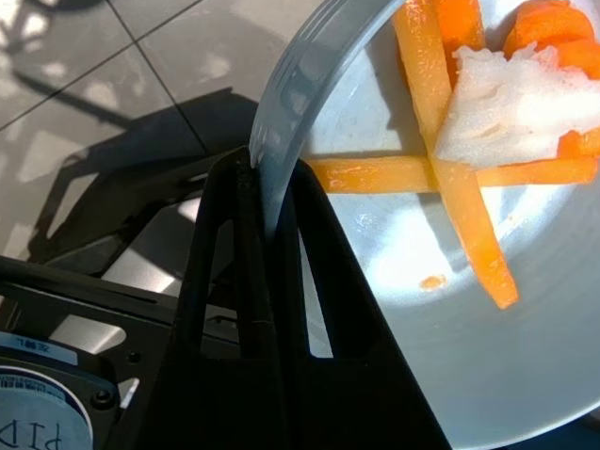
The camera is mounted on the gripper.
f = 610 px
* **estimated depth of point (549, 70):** 136 millimetres
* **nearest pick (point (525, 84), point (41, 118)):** point (525, 84)
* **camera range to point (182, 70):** 726 millimetres
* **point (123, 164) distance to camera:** 760 millimetres
